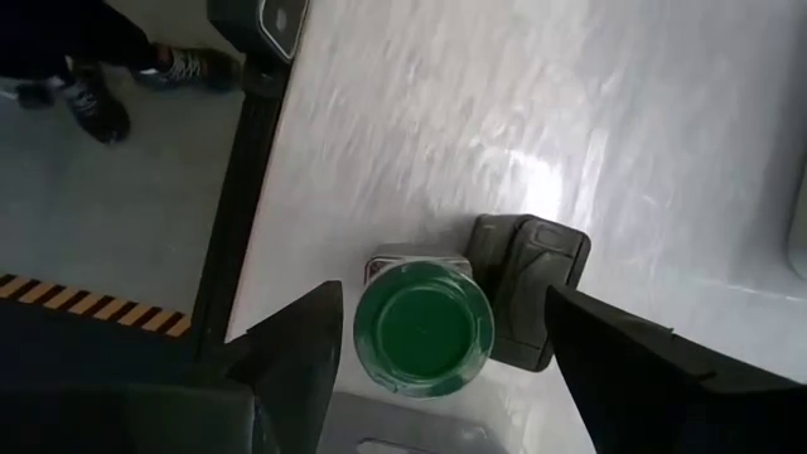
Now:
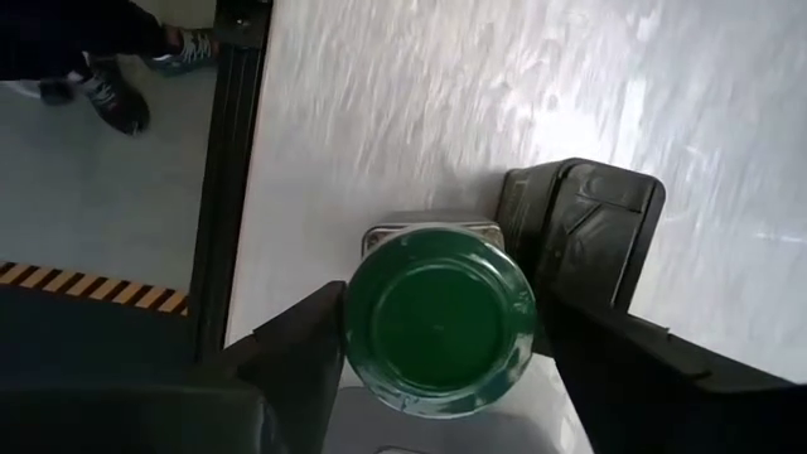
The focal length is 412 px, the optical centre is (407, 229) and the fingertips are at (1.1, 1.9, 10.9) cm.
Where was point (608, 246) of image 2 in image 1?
[549, 279]
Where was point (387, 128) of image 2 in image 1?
[382, 173]
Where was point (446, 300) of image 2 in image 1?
[432, 314]
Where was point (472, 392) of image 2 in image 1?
[444, 381]
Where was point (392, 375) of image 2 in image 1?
[389, 366]
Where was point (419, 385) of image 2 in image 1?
[407, 374]
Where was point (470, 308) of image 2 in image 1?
[449, 320]
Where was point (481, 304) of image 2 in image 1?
[454, 316]
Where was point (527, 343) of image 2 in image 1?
[485, 350]
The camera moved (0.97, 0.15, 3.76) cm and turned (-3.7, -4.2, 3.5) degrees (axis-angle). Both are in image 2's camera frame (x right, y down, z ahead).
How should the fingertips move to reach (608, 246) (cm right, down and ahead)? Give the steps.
Same point in image 1: (549, 279)
Lens distortion: small
Corrected for the turn = (549, 279) rotated by (3.7, 4.2, -3.5) degrees = (585, 243)
Disparity in x = 585 − 608 = -23 px
Pixels from centre = 585 − 407 = 178 px
Depth = (focal length × move right − pixels from centre × move ahead) ÷ disparity = (412 × 0.97 − 178 × 3.76) ÷ (-23) = (399.64 − 669.28) ÷ (-23) = -269.64 ÷ (-23) = 11.7 cm
Right of the camera = (x − centre x) × depth ÷ focal length = (608 − 407) × 11.7 ÷ 412 = 5.7 cm
Down from the camera = (y − centre y) × depth ÷ focal length = (246 − 229) × 11.7 ÷ 412 = 0.5 cm
Offset = (right, down, depth) − fingertips = (5.7, 0.5, 11.7) − (1.1, 1.9, 10.9) = (4.6, -1.4, 0.8) cm
Is that point where the fingertips would close? maybe
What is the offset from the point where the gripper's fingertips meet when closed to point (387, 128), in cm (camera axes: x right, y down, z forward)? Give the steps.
Same point in image 1: (382, 173)
Lens distortion: small
Corrected for the turn = (382, 173) rotated by (3.7, 4.2, -3.5) degrees = (408, 147)
Disparity in x = 408 − 387 = 21 px
Pixels from centre = 408 − 407 = 1 px
Depth = (focal length × move right − pixels from centre × move ahead) ÷ disparity = (412 × 0.97 − 1 × 3.76) ÷ 21 = (399.64 − 3.76) ÷ 21 = 395.88 ÷ 21 = 18.9 cm
Right of the camera = (x − centre x) × depth ÷ focal length = (387 − 407) × 18.9 ÷ 412 = -0.9 cm
Down from the camera = (y − centre y) × depth ÷ focal length = (128 − 229) × 18.9 ÷ 412 = -4.6 cm
Offset = (right, down, depth) − fingertips = (-0.9, -4.6, 18.9) − (1.1, 1.9, 10.9) = (-2.0, -6.5, 8.0) cm
Is that point where the fingertips would close? no
